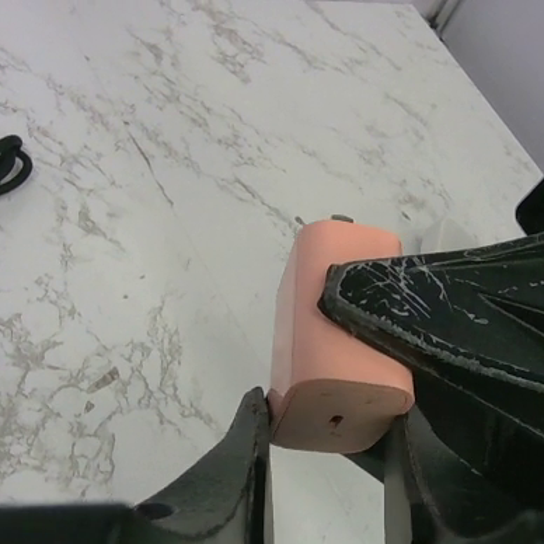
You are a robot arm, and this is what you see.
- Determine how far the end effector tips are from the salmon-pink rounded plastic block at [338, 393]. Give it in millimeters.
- approx 33 mm
